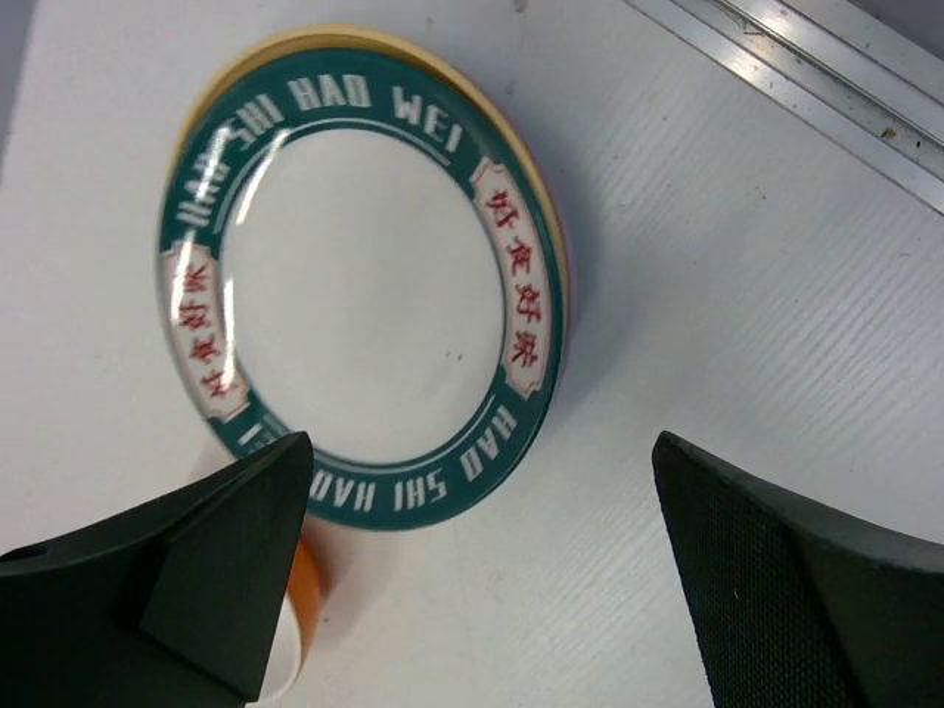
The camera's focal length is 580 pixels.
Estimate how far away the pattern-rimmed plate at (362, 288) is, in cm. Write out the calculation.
Physical size ≈ 19.7 cm
Opposite edges: (362, 50), (362, 527)
Size in pixels = 527 − 50 = 477 px
Depth = focal length × physical size ÷ size in pixels = 580 × 19.7 ÷ 477 = 24.0 cm
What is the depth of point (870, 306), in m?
0.218
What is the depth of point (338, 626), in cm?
35.8
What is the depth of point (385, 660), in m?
0.351
